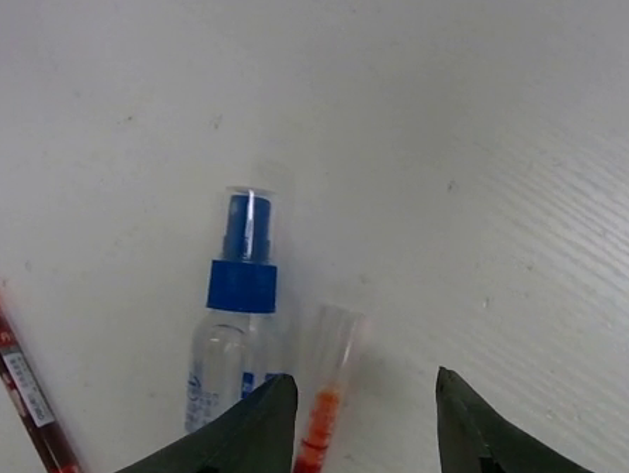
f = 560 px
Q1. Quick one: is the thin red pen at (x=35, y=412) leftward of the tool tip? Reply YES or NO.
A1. YES

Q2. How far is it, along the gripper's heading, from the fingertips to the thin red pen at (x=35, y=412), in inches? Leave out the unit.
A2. 0.9

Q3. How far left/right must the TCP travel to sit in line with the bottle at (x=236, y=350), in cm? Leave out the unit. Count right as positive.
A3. -4.3

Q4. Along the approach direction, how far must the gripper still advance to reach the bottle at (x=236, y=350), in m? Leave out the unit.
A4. 0.025

